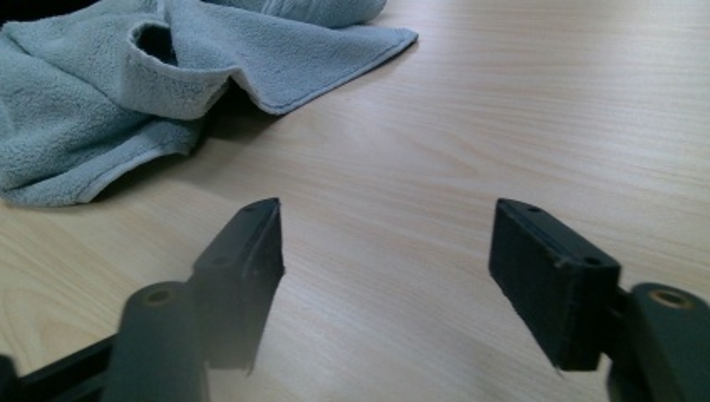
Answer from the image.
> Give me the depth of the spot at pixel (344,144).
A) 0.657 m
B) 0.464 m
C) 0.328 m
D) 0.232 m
D)
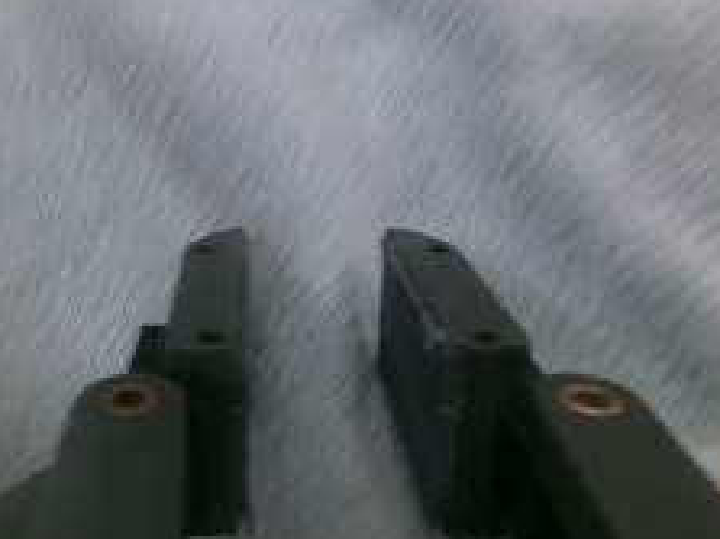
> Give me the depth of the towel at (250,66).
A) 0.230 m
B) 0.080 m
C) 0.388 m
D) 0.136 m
D)
